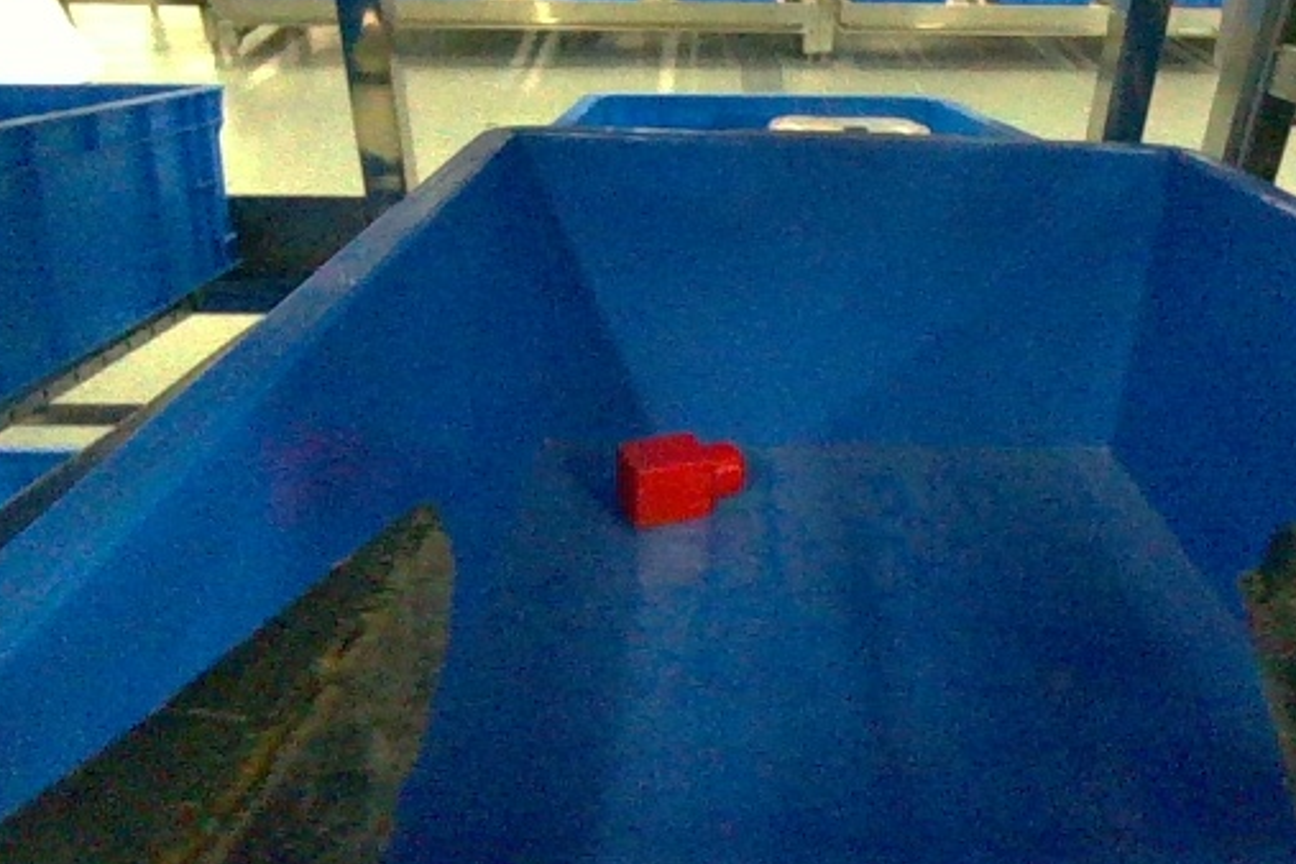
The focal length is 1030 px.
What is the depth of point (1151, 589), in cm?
44.9
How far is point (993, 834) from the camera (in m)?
0.331
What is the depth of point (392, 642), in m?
0.084
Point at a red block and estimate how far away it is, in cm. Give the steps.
Pixel: (681, 476)
Edge pixels: (620, 488), (746, 467)
Span in the image = √((746 - 620)² + (488 - 467)²) = 128 px
Real span ≈ 6.1 cm
Depth = focal length × real span / span in the image = 1030 × 6.1 / 128 = 49.1 cm
